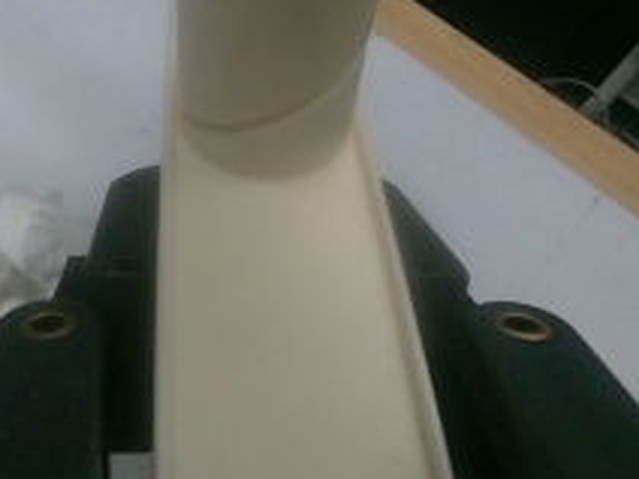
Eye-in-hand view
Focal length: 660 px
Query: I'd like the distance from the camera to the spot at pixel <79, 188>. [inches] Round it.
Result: 7 in.
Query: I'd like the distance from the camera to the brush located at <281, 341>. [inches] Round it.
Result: 3 in.
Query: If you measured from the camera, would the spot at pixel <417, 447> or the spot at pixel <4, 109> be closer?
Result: The spot at pixel <417, 447>.
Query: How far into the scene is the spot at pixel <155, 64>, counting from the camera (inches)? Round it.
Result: 9 in.
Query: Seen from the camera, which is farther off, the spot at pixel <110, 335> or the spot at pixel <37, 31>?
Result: The spot at pixel <37, 31>.
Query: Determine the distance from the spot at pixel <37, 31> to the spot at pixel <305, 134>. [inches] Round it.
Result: 7 in.
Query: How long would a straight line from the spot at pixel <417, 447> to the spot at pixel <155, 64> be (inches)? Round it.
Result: 8 in.
